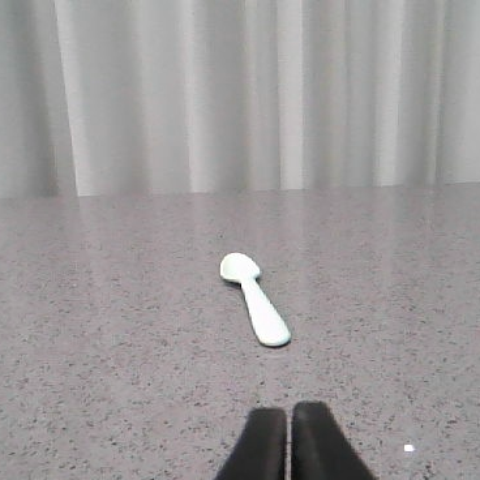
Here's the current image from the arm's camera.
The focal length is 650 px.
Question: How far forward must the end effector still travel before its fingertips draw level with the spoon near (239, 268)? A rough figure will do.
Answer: 40 centimetres.

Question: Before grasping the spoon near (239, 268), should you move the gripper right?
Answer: Nope

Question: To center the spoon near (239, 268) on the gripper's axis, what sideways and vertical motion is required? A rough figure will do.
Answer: Left: 3 centimetres and down: 11 centimetres.

